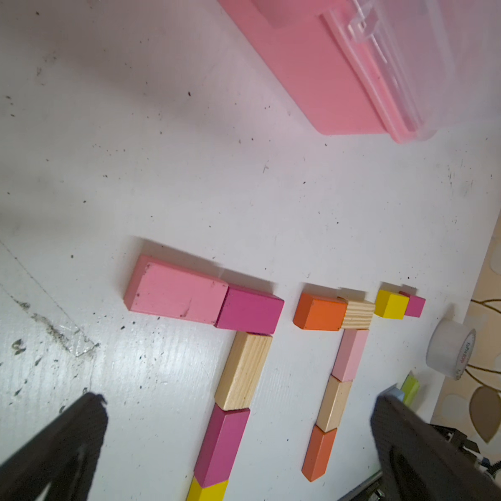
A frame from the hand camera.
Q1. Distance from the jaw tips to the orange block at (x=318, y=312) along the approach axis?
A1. Projected onto the approach axis, the distance from the fingertips to the orange block at (x=318, y=312) comes to 147mm.

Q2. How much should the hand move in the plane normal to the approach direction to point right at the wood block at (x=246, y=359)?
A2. To center the wood block at (x=246, y=359) on the tool axis, the gripper moves 4mm right and 82mm down.

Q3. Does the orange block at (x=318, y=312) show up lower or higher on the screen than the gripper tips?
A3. The orange block at (x=318, y=312) is higher in the image.

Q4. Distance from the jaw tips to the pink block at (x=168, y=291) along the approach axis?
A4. Projected onto the approach axis, the distance from the fingertips to the pink block at (x=168, y=291) comes to 75mm.

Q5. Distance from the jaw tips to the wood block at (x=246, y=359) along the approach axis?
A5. Projected onto the approach axis, the distance from the fingertips to the wood block at (x=246, y=359) comes to 97mm.

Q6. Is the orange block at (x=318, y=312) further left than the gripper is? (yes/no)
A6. no

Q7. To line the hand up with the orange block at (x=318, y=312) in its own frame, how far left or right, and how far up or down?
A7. The in-plane displacement from the gripper axis to the orange block at (x=318, y=312) amounts to 73mm right and 79mm down.

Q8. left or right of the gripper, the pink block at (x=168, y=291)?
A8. Aligning the TCP with the pink block at (x=168, y=291) requires a shift to the left.

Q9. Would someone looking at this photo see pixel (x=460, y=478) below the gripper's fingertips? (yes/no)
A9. Yes.

